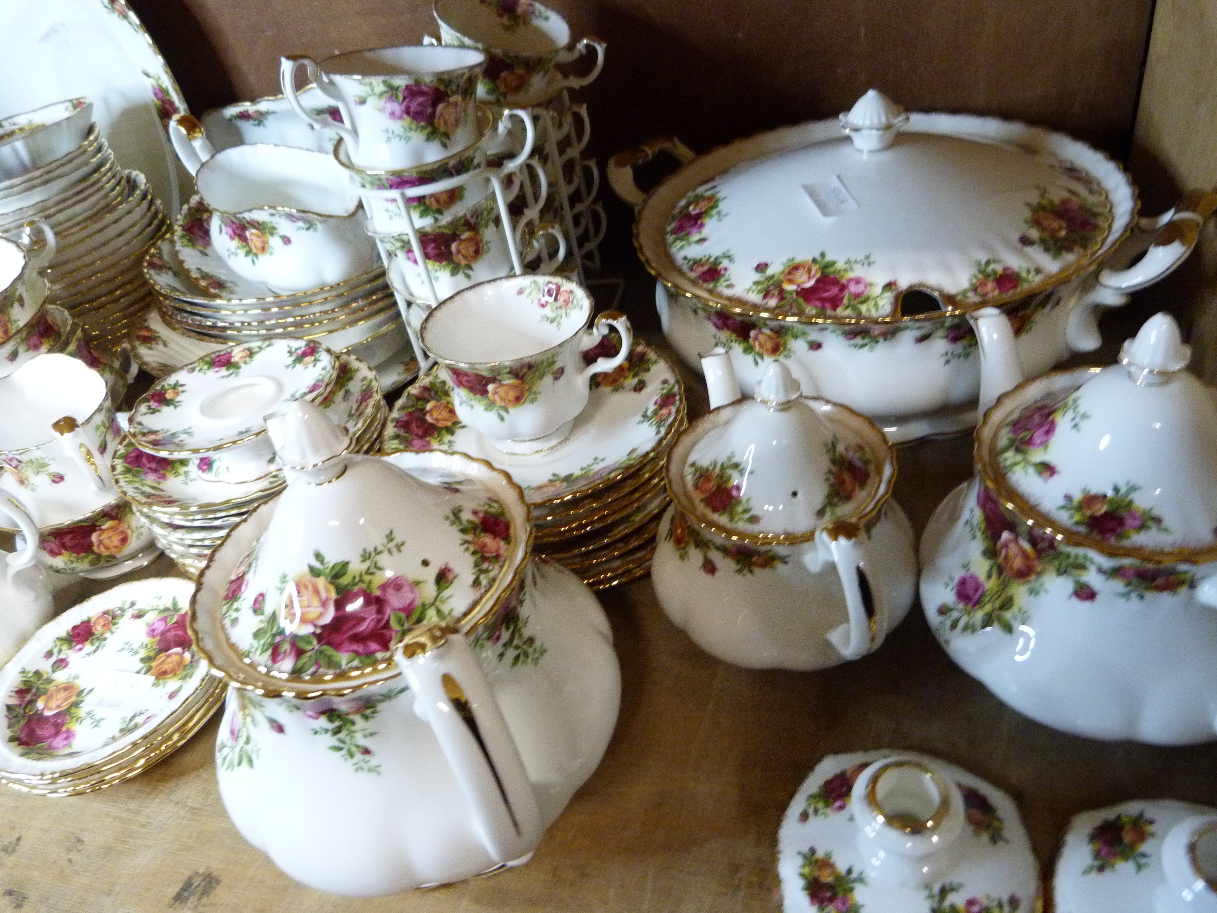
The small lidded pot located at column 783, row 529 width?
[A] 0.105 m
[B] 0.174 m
A

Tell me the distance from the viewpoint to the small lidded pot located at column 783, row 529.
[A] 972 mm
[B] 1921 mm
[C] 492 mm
C

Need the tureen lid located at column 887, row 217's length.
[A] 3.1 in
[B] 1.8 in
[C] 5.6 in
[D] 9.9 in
D

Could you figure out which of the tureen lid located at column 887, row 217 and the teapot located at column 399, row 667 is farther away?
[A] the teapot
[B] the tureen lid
B

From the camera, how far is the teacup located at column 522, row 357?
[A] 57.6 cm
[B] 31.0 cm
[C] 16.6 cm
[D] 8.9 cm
A

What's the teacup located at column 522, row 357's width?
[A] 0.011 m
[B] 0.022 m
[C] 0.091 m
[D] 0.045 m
C

